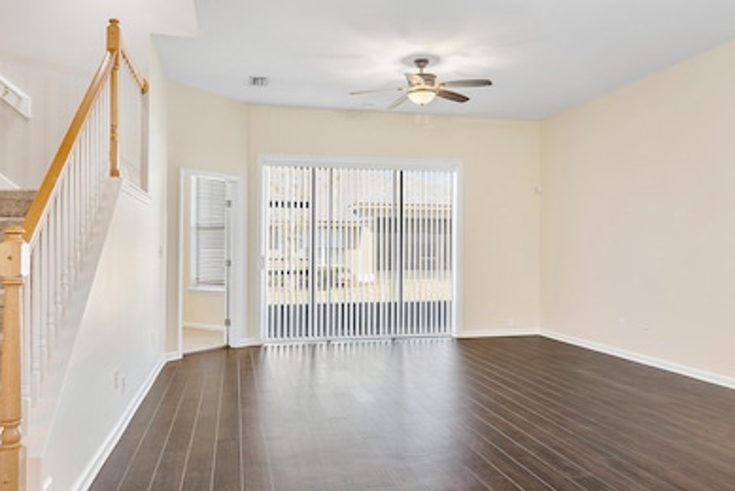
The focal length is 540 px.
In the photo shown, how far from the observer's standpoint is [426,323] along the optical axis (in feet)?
25.9

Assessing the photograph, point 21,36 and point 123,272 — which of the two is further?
point 21,36

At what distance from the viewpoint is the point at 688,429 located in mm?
3785

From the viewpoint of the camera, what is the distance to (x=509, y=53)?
5.50 m

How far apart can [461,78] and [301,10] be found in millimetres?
2376

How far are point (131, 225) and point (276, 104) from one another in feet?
12.1

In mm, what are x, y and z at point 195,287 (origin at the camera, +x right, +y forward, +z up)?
(-2458, 7651, -627)

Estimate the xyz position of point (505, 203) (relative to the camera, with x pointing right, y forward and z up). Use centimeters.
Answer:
(206, 818, 61)

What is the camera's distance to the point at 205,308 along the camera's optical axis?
769cm

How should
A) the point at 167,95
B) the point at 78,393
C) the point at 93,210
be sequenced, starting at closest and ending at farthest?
the point at 78,393, the point at 93,210, the point at 167,95

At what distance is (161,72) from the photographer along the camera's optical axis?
19.0 ft

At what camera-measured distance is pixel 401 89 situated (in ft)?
19.9

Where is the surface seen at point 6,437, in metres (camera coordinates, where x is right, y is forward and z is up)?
(-1.36, 1.97, -0.72)

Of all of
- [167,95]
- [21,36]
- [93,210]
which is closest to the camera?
[93,210]

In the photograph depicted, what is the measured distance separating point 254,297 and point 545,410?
13.7 feet

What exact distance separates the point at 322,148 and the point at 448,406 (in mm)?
4305

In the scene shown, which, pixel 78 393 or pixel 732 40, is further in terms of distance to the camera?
pixel 732 40

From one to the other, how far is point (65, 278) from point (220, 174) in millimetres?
4189

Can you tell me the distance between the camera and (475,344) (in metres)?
7.30

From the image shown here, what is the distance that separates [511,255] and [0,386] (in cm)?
700

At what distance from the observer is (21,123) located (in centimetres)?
500

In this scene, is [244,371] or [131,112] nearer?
[131,112]

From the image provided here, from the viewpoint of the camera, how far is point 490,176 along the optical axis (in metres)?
8.10
